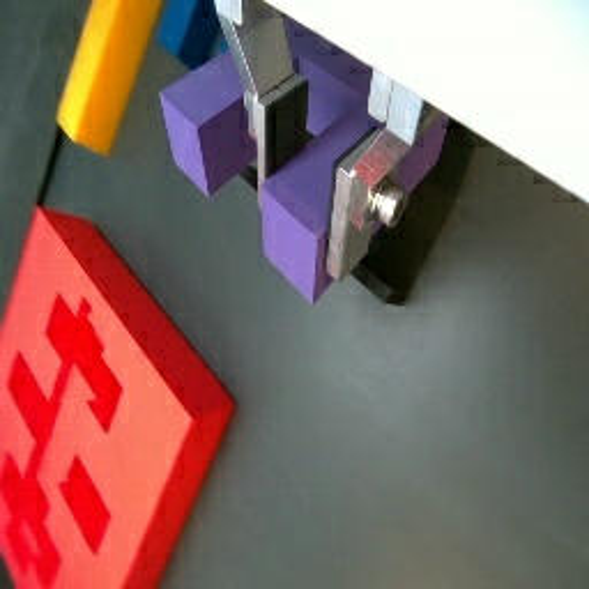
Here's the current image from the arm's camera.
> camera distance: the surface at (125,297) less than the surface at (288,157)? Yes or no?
no
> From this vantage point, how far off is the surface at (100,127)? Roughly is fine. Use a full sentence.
The distance between the lens and the surface at (100,127) is 35 cm.
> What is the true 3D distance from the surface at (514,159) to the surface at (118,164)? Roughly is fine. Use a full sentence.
The vector from the surface at (514,159) to the surface at (118,164) has a length of 34 cm.
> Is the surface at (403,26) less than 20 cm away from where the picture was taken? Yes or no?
yes
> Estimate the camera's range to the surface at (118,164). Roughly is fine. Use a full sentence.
The surface at (118,164) sits 36 cm from the camera.
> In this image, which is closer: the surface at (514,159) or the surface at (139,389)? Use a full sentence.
Comparing the surface at (514,159) and the surface at (139,389), the smaller distance from the camera belongs to the surface at (514,159).
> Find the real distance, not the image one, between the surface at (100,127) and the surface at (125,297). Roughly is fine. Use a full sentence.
The straight-line distance between the surface at (100,127) and the surface at (125,297) is 14 cm.
